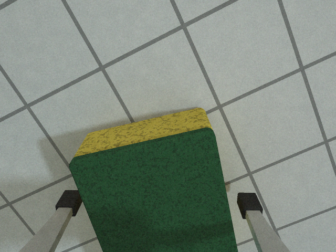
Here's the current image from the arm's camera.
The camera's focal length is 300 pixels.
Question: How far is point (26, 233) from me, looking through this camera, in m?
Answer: I'd say 0.196 m.

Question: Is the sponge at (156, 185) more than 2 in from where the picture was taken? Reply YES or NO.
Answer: YES.

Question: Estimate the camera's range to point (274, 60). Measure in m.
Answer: I'd estimate 0.158 m.

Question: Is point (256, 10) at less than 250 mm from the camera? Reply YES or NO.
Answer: YES.

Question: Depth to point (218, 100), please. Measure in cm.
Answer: Looks like 16.6 cm.

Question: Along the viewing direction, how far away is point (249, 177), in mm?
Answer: The camera is 183 mm from point (249, 177).

